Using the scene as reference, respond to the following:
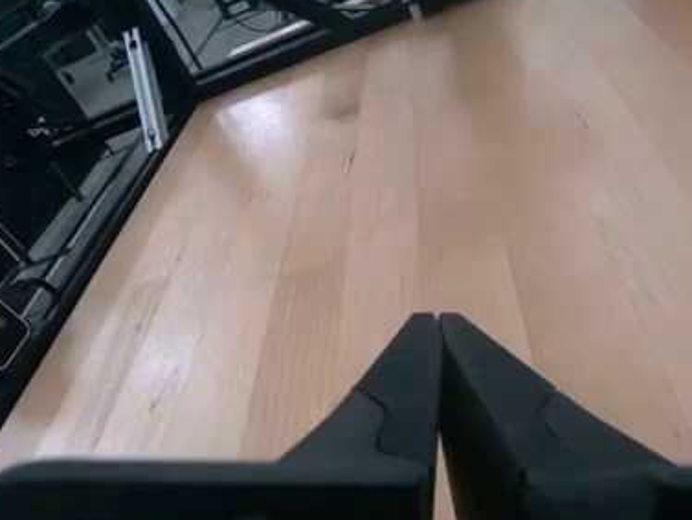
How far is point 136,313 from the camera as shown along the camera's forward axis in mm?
425

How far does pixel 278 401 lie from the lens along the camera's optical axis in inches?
11.59

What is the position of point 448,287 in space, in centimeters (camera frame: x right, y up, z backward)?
(5.3, -1.4, -30.6)

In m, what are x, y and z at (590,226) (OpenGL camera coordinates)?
(0.123, 0.017, -0.294)

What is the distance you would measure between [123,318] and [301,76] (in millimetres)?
377

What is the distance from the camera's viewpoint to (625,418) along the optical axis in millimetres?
210

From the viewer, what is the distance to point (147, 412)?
1.090ft

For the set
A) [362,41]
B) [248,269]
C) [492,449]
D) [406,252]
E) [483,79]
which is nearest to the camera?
[492,449]

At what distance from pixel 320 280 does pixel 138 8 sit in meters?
0.52

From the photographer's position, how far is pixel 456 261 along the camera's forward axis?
0.32 m

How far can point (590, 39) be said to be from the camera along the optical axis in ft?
1.50

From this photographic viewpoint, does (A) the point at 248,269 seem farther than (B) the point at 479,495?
Yes

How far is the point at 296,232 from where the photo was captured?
41.6 centimetres

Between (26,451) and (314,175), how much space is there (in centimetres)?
26.6

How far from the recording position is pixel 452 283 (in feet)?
1.01

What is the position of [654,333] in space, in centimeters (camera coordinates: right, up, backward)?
(12.4, -2.9, -23.2)

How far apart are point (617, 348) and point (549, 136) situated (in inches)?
7.18

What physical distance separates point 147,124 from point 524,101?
1.523 feet

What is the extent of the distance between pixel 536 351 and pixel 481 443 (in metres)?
0.19

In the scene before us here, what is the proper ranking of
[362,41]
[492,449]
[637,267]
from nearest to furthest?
[492,449]
[637,267]
[362,41]

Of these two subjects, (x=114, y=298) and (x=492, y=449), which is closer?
(x=492, y=449)

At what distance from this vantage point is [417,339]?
3.68 inches

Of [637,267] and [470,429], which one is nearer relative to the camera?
[470,429]
